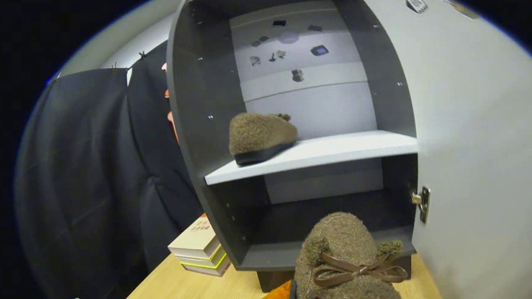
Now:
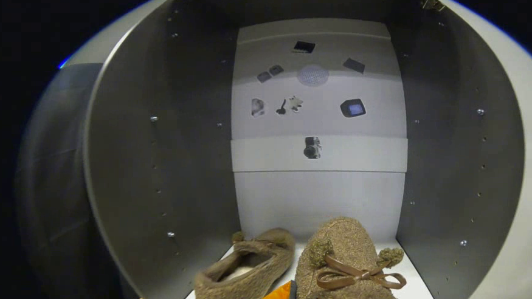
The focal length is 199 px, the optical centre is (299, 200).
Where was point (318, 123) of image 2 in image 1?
[298, 62]
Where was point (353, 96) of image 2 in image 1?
[318, 44]
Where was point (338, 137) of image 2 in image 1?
[314, 67]
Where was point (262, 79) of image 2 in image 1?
[255, 45]
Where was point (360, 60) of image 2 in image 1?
[318, 24]
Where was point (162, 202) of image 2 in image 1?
[207, 99]
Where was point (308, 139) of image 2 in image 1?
[294, 71]
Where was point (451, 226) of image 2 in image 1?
[392, 84]
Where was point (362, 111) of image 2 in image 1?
[326, 51]
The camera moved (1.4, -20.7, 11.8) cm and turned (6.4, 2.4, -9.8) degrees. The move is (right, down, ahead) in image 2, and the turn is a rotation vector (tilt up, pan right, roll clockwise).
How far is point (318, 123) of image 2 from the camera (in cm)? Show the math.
In image 1: (298, 62)
Lens distortion: too large to triangulate
Depth ≈ 32.8 cm
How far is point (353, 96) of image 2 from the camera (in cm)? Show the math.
In image 1: (318, 44)
Lens distortion: too large to triangulate
Depth ≈ 30.7 cm
